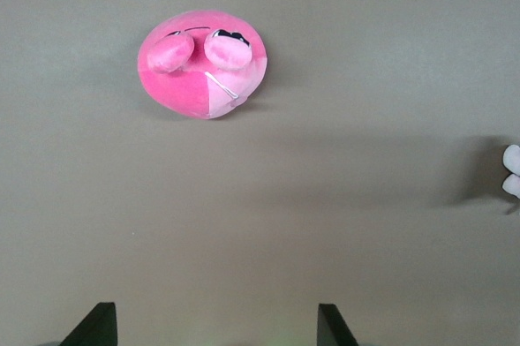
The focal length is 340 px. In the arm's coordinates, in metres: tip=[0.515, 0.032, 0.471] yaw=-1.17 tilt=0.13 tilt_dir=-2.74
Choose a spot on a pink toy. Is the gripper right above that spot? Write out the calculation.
Pink toy: pixel (203, 59)
Where the gripper would land: (234, 173)
Gap right in the image: about -0.031 m
Gap up in the image: about 0.170 m
Image right, in the arm's axes = (cos(yaw), sin(yaw)) = (cos(-1.17), sin(-1.17)) = (0.390, -0.921)
Image up, in the arm's axes = (-sin(yaw), cos(yaw)) = (0.921, 0.390)
Move = gap right * image right + gap up * image up = -0.031 * (0.390, -0.921) + 0.170 * (0.921, 0.390) = (0.144, 0.095) m
New position = tip + move = (0.515, 0.032) + (0.144, 0.095) = (0.659, 0.127) m
Distance to move = sqrt(0.144^2 + 0.095^2) = 0.173 m
Lined up (within 0.02 m)? 0.173 >= 0.02, so no
